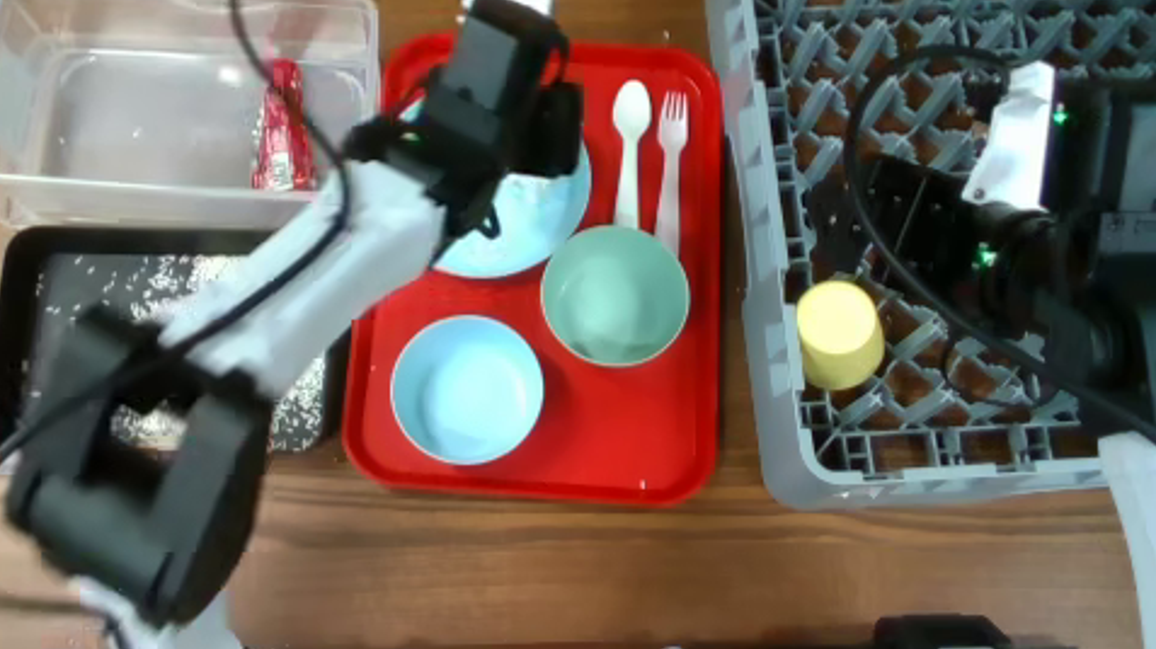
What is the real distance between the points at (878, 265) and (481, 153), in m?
0.231
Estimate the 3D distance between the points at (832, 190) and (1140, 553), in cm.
26.8
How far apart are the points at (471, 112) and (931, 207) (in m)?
0.258
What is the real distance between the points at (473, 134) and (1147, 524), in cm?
38.9
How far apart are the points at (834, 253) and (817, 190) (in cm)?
7.2
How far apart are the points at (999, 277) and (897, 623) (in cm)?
27.4
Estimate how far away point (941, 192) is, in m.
0.583
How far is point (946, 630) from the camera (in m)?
0.701
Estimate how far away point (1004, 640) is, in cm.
68.6
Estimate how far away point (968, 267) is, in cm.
56.6
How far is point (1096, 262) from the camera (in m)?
0.476
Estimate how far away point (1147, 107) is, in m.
0.459
